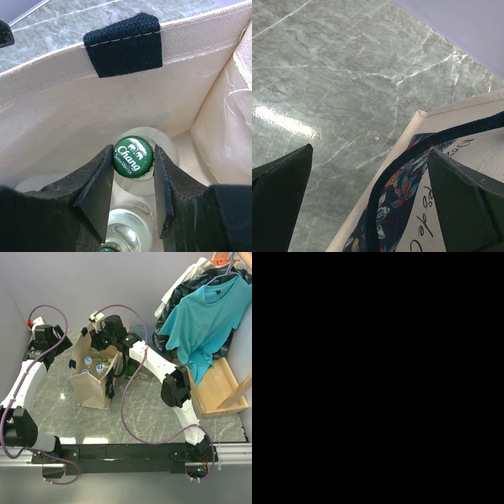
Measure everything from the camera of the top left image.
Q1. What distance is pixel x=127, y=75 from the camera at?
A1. 12.9 cm.

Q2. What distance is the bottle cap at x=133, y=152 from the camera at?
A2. 12.8 cm.

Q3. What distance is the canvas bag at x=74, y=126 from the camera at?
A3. 18.3 cm.

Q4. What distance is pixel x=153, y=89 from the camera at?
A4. 15.0 cm.

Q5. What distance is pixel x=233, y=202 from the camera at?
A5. 3.1 cm.

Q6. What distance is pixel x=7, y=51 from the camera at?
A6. 43.4 cm.

